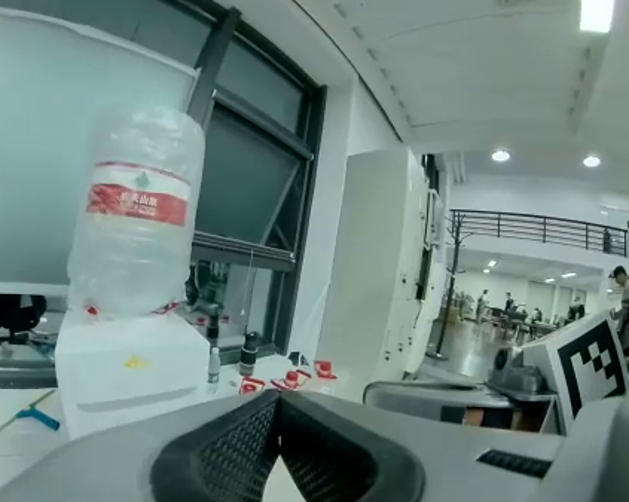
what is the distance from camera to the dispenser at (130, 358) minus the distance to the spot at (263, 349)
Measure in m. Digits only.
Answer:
-1.18
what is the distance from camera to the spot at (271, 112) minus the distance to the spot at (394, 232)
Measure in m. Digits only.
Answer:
0.22
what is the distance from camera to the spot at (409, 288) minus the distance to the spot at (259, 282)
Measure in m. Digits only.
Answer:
-0.23
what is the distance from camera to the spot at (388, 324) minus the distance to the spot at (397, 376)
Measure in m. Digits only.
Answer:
-0.45
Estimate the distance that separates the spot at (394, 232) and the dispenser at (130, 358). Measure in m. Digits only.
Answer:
1.24
